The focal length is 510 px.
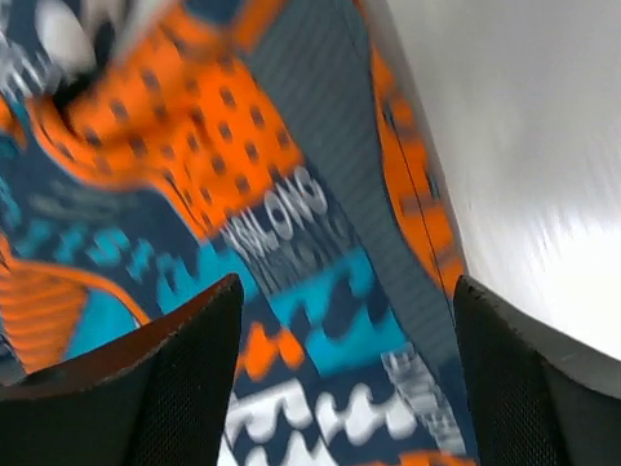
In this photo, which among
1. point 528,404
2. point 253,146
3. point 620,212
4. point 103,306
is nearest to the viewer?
point 528,404

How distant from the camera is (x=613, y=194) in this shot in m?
0.156

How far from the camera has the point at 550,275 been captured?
6.90 inches

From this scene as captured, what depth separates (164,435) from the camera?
8.7 cm

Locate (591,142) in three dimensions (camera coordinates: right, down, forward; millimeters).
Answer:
(90, -29, 156)

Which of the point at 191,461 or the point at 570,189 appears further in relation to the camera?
the point at 570,189

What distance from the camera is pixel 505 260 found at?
18.3 cm

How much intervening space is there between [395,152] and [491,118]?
3.6 centimetres

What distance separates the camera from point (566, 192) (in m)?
0.164

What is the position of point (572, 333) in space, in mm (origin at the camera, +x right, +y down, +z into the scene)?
(96, 37, 177)

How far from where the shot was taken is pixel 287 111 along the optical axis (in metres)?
0.201

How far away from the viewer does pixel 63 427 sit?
5.8cm

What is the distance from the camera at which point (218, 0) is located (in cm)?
19.3

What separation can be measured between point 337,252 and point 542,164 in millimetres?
89

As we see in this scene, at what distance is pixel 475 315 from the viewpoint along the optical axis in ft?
0.393

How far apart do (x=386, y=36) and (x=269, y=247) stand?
0.342 ft

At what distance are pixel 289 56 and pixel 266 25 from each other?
0.046ft

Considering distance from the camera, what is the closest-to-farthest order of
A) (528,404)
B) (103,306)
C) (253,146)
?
(528,404)
(253,146)
(103,306)

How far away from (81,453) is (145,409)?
0.019 metres

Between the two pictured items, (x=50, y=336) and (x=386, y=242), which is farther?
(x=50, y=336)

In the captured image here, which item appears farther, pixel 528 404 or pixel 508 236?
pixel 508 236

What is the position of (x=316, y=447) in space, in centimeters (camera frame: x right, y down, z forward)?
(0.4, 11.4, 26.6)

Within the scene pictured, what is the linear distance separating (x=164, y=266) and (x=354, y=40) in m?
0.161
